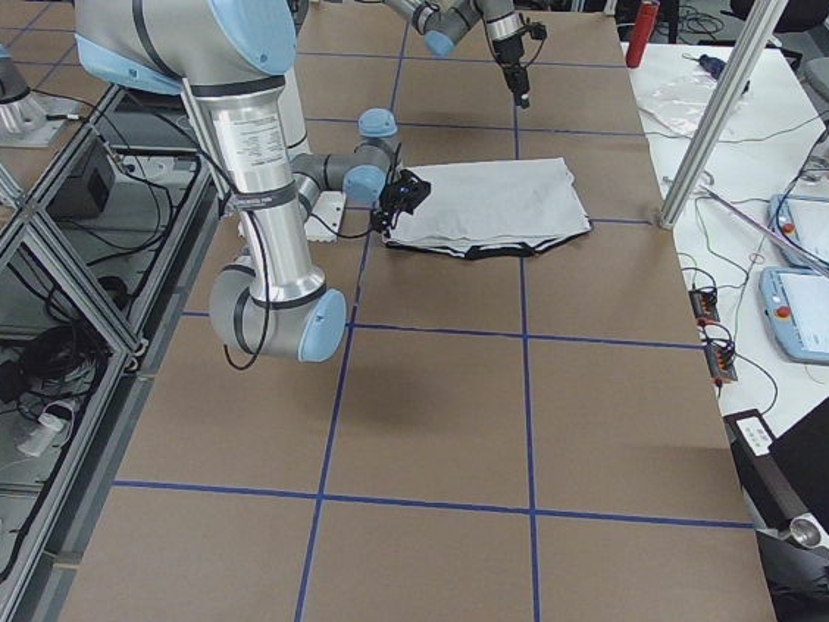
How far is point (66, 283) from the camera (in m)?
1.74
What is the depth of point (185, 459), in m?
1.07
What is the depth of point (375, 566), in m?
0.95
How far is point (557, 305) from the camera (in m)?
1.30
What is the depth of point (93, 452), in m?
1.93
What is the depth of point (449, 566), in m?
0.95
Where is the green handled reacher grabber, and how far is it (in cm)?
(769, 234), 153.9 cm
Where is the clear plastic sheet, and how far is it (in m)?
(681, 100), 1.970 m
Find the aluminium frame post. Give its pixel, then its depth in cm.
(762, 27), 101.5 cm
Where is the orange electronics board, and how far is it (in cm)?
(704, 308), 138.1 cm
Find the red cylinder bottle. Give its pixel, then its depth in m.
(644, 24), 1.977 m
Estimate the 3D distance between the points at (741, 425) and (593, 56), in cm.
146.3
